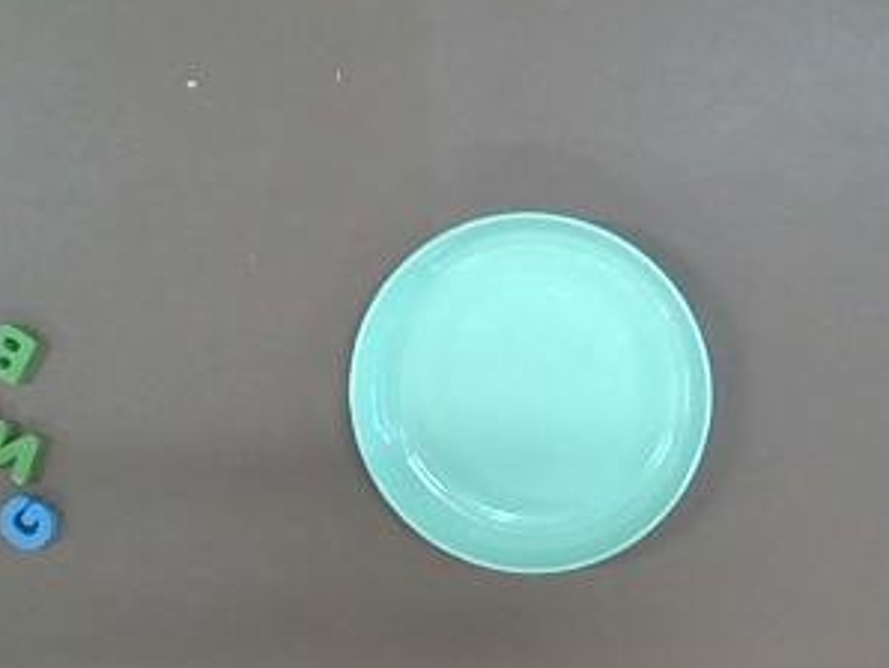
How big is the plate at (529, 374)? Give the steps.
Real span ≈ 19.8 cm
Edge pixels: (350, 392), (711, 392)
Apparent span = 711 - 350 = 361 px
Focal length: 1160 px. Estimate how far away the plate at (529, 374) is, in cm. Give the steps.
Distance = focal length × real span / apparent span = 1160 × 19.8 / 361 = 63.6 cm
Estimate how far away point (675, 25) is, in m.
0.609
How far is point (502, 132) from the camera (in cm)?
62.6
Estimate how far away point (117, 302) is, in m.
0.656
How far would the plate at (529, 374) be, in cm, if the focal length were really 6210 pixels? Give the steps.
Distance = focal length × real span / apparent span = 6210 × 19.8 / 361 = 340.6 cm
